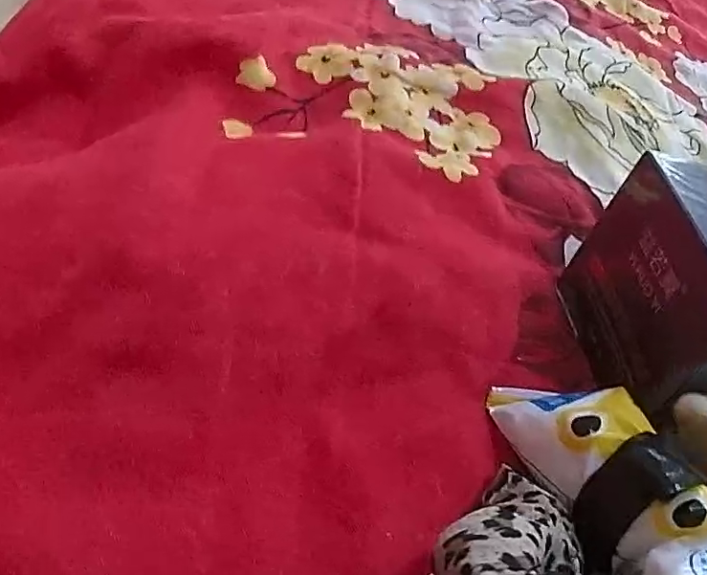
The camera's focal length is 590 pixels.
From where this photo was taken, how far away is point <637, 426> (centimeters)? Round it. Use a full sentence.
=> From the lens, point <637, 426> is about 14 cm away.
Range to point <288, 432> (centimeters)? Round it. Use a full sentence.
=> The camera is separated from point <288, 432> by 15 cm.
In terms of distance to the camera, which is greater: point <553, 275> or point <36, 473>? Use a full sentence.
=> Comparing how far point <553, 275> and point <36, 473> are from the camera, the farther is point <553, 275>.
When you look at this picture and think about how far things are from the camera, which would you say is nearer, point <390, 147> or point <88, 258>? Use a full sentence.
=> In this photo, of point <390, 147> and point <88, 258>, the one closer to the camera is point <88, 258>.
